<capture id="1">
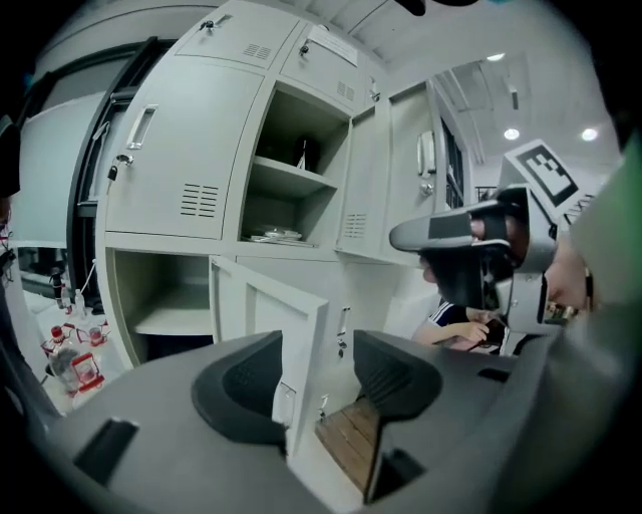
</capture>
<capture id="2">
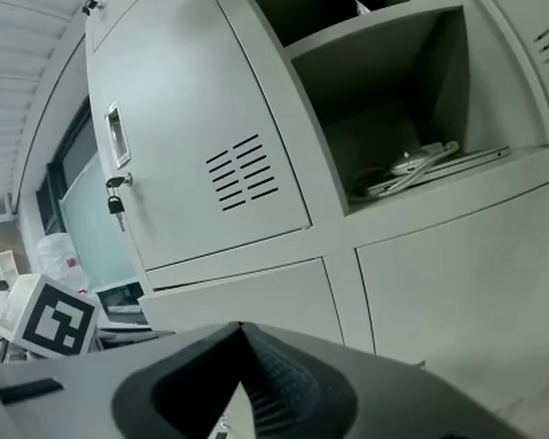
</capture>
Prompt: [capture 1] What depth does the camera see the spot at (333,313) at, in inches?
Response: That's 17.6 in.

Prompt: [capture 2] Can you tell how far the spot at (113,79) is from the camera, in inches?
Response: Roughly 9.1 in.

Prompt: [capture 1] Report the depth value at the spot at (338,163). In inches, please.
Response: Estimated at 17.6 in.

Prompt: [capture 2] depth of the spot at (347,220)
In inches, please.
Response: Depth: 7.0 in.

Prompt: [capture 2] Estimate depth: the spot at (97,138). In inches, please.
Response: It's roughly 10.3 in from the lens.

